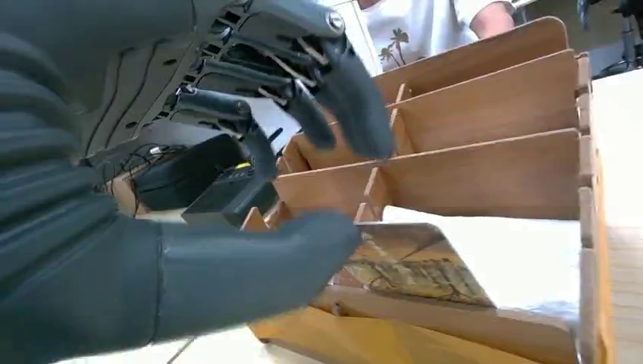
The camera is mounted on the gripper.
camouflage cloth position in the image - not in frame
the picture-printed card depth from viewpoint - 0.11 metres
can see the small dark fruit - nope
